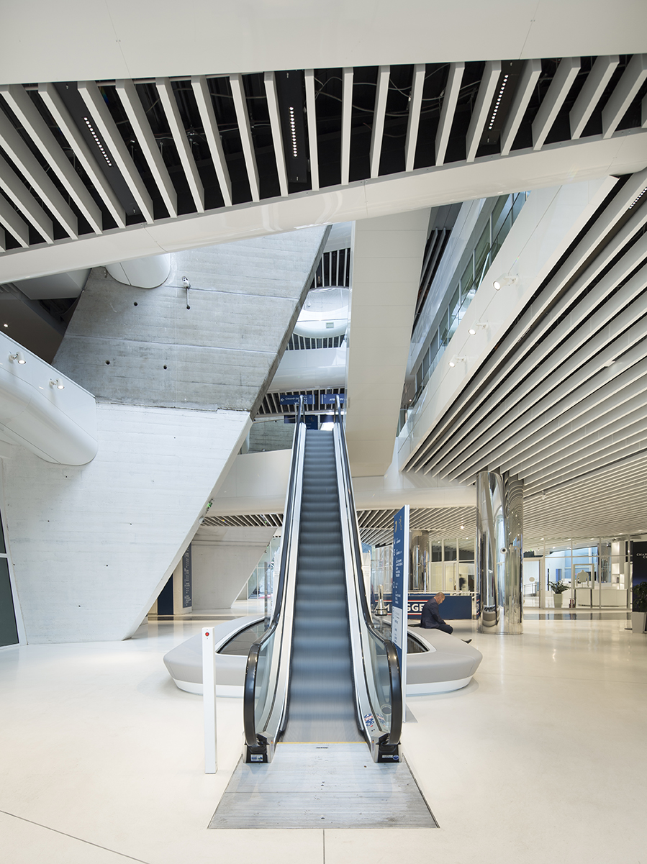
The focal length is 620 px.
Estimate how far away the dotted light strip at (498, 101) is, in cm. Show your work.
Edges: (507, 73), (489, 130)
Physical span ≈ 37.6 cm
Span in the image = √((507 − 489)² + (130 − 73)²) = 60 px
Distance from the camera = focal length × physical span / span in the image = 620 × 37.6 / 60 = 388.5 cm
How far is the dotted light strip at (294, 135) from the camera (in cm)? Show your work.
Edges: (291, 106), (295, 157)
Physical span ≈ 34.0 cm
Span in the image = √((295 − 291)² + (157 − 106)²) = 51 px
Distance from the camera = focal length × physical span / span in the image = 620 × 34.0 / 51 = 413.3 cm
